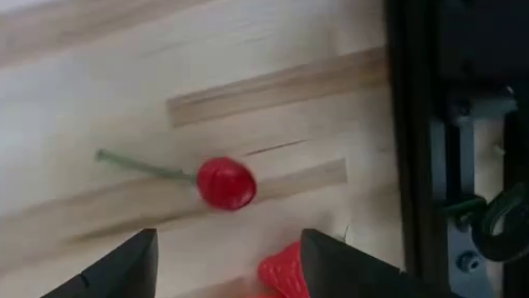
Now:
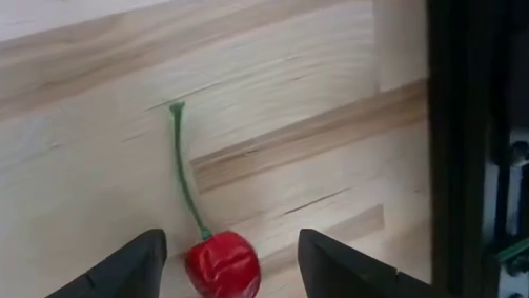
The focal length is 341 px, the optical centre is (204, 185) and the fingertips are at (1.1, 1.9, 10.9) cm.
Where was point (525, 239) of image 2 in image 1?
[474, 198]
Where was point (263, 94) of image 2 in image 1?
[228, 50]
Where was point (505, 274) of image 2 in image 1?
[453, 228]
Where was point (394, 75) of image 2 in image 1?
[351, 41]
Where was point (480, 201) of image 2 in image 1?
[428, 161]
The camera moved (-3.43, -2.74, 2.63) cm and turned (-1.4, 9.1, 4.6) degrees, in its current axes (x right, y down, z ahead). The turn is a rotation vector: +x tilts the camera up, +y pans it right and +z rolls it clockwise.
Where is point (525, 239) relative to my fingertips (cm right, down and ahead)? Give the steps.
Match in image 1: (474, 198)
Lens distortion: small
Without the rotation = (474, 198) rotated by (1.4, -9.1, -4.6) degrees = (395, 171)
Parallax in x = 395 − 525 = -130 px
Pixels from centre = 395 − 204 = 191 px
Depth = (focal length × move right − pixels from centre × move ahead) ÷ parallax = (341 × (-3.43) − 191 × 2.63) ÷ (-130) = (-1169.63 − 502.33) ÷ (-130) = -1671.96 ÷ (-130) = 12.9 cm
Right of the camera ≈ 12.3 cm
Down from the camera ≈ 2.1 cm
Offset = (right, down, depth) − fingertips = (12.3, 2.1, 12.9) − (1.1, 1.9, 10.9) = (11.2, 0.2, 2.0) cm
Between the fingers? no
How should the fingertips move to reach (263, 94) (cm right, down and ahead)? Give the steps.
Match in image 1: (228, 50)
Lens distortion: small
Without the rotation = (228, 50) rotated by (1.4, -9.1, -4.6) degrees = (162, 40)
Parallax in x = 162 − 263 = -101 px
Pixels from centre = 162 − 204 = -42 px
Depth = (focal length × move right − pixels from centre × move ahead) ÷ parallax = (341 × (-3.43) − (-42) × 2.63) ÷ (-101) = (-1169.63 − (-110.46)) ÷ (-101) = -1059.17 ÷ (-101) = 10.5 cm
Right of the camera = (x − centre x) × depth ÷ focal length = (263 − 204) × 10.5 ÷ 341 = 1.8 cm
Down from the camera = (y − centre y) × depth ÷ focal length = (94 − 185) × 10.5 ÷ 341 = -2.8 cm
Offset = (right, down, depth) − fingertips = (1.8, -2.8, 10.5) − (1.1, 1.9, 10.9) = (0.7, -4.7, -0.4) cm
Between the fingers? no
